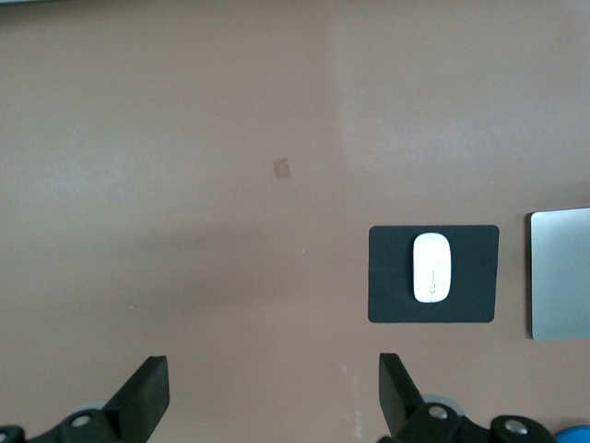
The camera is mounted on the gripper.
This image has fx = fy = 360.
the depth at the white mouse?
~56.7 centimeters.
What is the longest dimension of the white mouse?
~11.3 centimeters.
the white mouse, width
~5.8 centimeters.
